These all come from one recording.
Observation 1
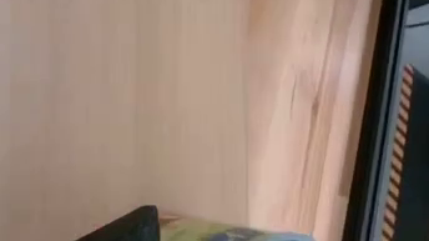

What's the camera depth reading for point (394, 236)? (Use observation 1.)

Approx. 65.2 inches.

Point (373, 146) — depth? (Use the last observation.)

Approx. 14.1 inches.

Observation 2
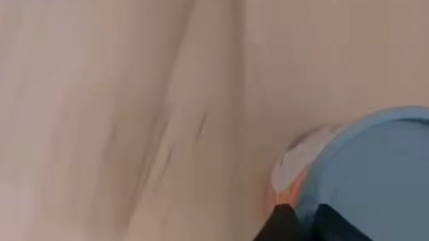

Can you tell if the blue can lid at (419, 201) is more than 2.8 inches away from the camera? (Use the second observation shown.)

Yes.

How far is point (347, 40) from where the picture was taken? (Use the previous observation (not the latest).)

Approx. 14.7 inches.

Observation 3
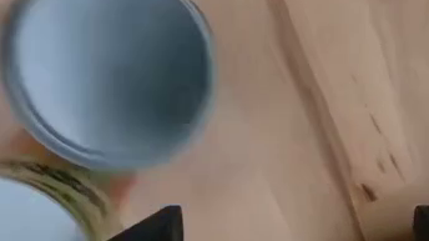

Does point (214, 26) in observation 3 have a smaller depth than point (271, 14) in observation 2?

No.

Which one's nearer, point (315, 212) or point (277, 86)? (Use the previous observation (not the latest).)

Point (315, 212).

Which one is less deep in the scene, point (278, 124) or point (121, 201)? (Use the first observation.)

Point (121, 201).

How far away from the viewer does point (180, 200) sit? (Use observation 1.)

Approx. 8.3 inches.

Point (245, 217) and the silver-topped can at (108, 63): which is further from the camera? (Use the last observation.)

Point (245, 217).

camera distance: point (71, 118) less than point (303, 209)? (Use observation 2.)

No.

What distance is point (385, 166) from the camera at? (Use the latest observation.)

Approx. 9.5 inches.

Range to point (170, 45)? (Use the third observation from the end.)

Approx. 8.6 inches.

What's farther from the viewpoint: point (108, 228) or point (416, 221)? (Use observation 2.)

Point (108, 228).

